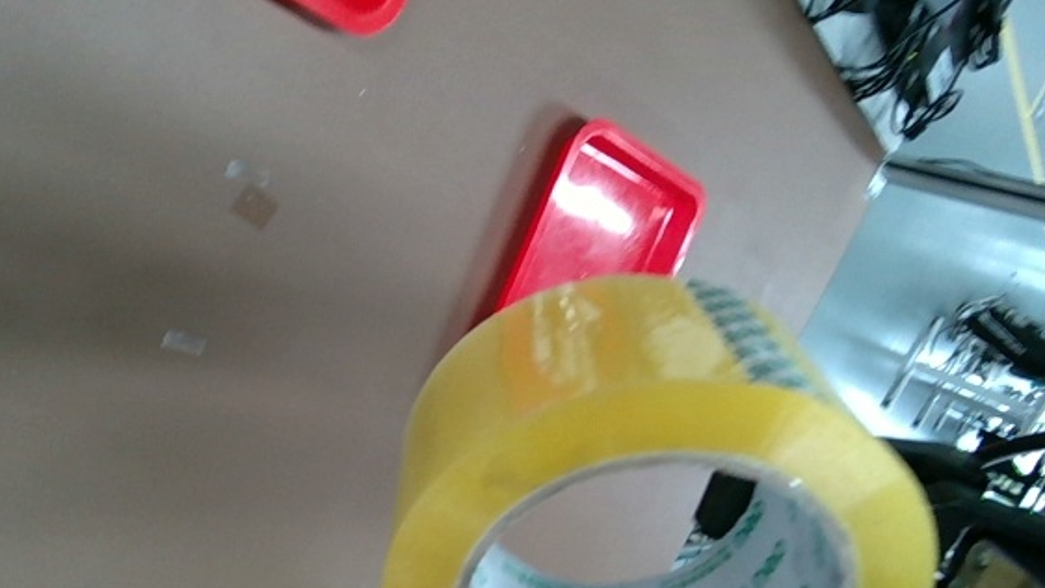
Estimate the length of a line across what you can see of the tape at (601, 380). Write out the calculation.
Real size ≈ 13.0 cm
Edge pixels: (389, 553), (904, 467)
Size in the image = sqrt((904 - 389)^2 + (553 - 467)^2) = 522 px
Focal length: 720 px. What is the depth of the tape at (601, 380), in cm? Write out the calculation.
Distance = focal length * real size / size in the image = 720 * 13.0 / 522 = 17.9 cm
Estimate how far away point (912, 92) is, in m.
1.114
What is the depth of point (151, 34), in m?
0.435
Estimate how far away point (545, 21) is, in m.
0.629
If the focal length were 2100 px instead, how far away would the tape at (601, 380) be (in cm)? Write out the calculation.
Distance = focal length * real size / size in the image = 2100 * 13.0 / 522 = 52.3 cm
